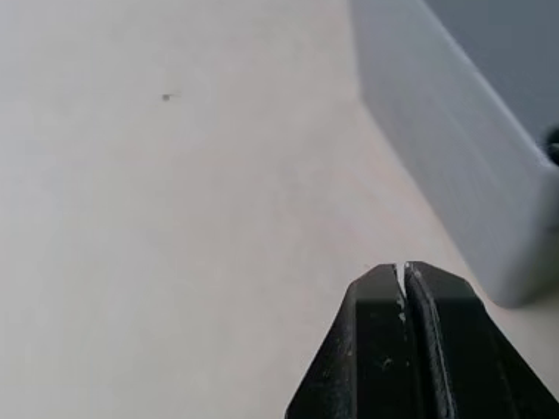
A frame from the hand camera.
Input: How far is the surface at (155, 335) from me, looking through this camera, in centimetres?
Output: It's 13.1 cm away.
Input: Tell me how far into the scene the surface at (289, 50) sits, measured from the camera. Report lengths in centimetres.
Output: It's about 16.5 cm away.
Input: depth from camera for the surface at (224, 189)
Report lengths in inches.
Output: Close to 5.8 in.
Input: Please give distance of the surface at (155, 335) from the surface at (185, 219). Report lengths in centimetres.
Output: The distance is about 2.9 cm.
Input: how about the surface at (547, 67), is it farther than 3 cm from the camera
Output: yes
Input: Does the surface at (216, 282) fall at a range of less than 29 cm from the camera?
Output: yes
